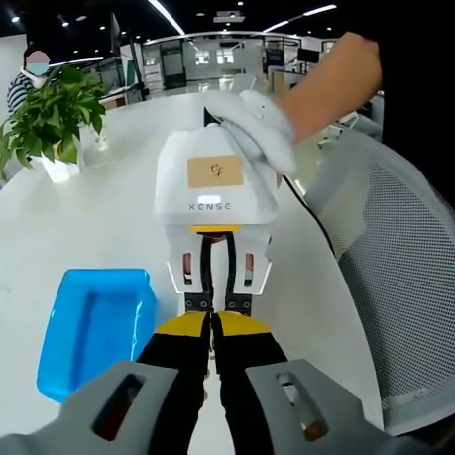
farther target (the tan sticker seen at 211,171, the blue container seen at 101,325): blue container
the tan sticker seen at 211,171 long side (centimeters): 2.4
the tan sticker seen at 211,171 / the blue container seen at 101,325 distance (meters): 0.240
